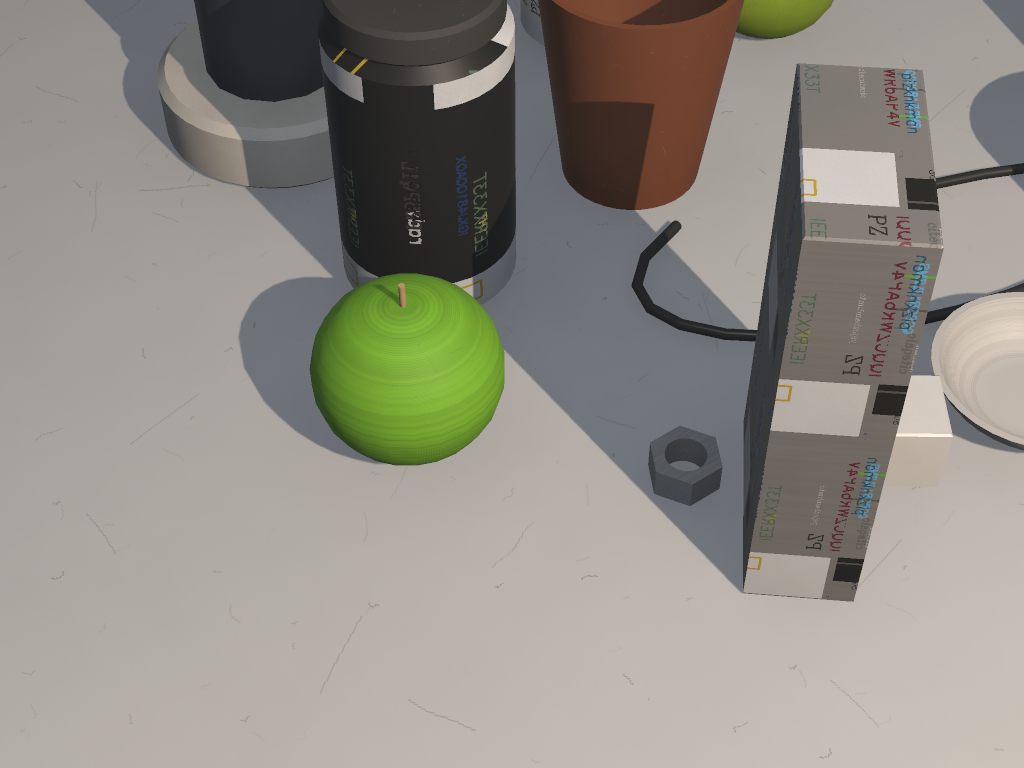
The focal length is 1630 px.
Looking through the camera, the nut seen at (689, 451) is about 64cm away.
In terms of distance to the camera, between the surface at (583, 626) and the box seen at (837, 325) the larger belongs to the surface at (583, 626).
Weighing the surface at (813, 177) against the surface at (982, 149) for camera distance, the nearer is the surface at (813, 177).
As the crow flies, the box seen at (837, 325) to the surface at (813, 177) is 5cm.
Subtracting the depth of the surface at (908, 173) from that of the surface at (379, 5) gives 11cm.
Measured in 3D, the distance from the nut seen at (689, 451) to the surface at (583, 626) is 9cm.
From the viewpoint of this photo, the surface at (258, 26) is 71cm away.
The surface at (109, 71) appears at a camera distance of 81cm.
